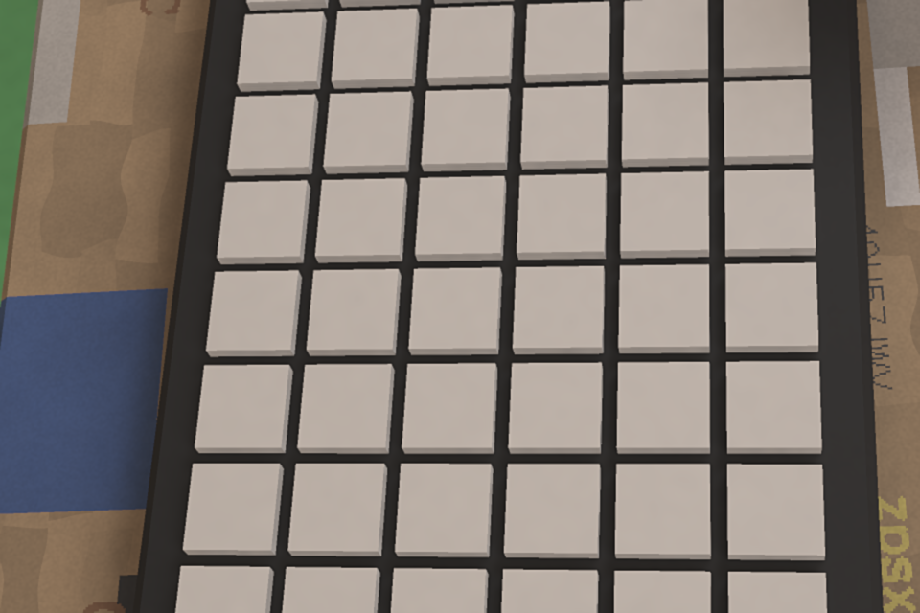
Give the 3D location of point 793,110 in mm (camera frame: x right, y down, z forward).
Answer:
(62, -36, 338)

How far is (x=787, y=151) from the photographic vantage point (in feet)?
1.10

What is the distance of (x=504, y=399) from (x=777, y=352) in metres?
0.05

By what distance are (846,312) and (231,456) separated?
113 mm

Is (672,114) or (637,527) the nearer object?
(637,527)

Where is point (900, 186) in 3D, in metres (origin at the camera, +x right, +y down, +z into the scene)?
(0.084, -0.023, 0.347)

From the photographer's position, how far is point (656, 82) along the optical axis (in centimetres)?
34.8

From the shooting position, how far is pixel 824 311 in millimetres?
324

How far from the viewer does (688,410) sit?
0.32m

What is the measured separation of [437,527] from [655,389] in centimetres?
4.5

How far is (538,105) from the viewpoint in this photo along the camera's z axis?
346mm

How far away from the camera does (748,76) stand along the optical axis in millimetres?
346

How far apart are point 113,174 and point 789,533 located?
15.8cm

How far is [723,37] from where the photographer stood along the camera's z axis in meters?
0.35

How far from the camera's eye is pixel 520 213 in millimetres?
337

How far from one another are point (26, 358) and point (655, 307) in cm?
12.6

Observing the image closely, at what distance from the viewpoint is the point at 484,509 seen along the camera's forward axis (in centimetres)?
31.5

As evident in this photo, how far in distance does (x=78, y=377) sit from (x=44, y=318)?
0.61 inches

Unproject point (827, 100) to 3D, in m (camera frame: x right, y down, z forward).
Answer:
(0.069, -0.039, 0.341)

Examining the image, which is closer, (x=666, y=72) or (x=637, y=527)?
(x=637, y=527)
